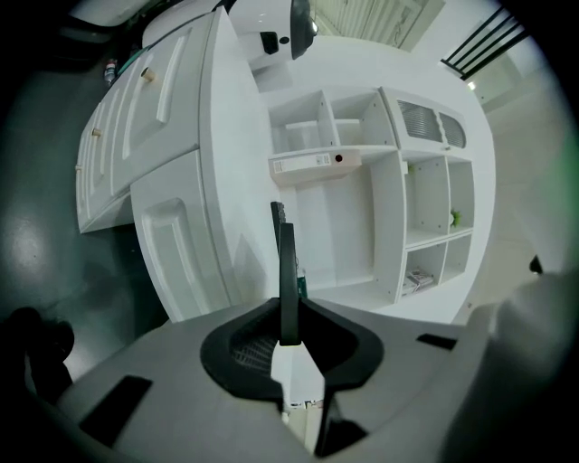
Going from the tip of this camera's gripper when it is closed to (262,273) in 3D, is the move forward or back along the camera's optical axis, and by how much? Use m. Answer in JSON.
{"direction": "forward", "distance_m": 0.127}

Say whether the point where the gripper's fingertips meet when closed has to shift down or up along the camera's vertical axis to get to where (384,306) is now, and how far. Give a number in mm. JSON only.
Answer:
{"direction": "down", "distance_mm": 310}

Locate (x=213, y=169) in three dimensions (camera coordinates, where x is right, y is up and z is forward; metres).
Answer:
(-0.072, 0.060, 0.116)

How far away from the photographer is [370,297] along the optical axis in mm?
625

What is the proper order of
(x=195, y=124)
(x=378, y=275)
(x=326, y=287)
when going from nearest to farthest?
(x=195, y=124) < (x=378, y=275) < (x=326, y=287)

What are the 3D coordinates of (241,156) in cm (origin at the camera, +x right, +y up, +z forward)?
(-7.4, 11.6, 19.0)

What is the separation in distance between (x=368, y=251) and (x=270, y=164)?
2.391 feet

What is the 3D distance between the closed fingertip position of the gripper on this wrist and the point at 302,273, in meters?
0.619

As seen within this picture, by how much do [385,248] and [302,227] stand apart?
1.502 ft

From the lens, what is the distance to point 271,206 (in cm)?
39.3

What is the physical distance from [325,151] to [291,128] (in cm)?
40.8

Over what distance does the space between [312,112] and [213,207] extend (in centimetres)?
69.4

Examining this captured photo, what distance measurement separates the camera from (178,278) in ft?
0.470

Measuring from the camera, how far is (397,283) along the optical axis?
51.6 cm

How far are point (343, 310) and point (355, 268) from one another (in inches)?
32.23

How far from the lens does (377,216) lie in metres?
0.660

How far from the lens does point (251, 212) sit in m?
0.221

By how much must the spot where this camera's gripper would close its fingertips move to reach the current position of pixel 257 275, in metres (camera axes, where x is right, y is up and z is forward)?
(-0.058, -0.016, 0.098)

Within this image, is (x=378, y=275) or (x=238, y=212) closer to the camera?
(x=238, y=212)

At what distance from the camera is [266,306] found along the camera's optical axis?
9.4 centimetres

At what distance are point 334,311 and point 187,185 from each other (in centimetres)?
17.3

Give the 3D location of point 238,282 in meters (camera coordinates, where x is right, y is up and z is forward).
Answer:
(-0.056, -0.057, 0.142)

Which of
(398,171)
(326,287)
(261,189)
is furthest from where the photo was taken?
(326,287)

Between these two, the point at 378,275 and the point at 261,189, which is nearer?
the point at 261,189

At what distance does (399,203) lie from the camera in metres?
0.471

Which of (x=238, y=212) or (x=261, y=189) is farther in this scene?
(x=261, y=189)

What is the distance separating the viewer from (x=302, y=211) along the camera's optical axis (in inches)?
29.64
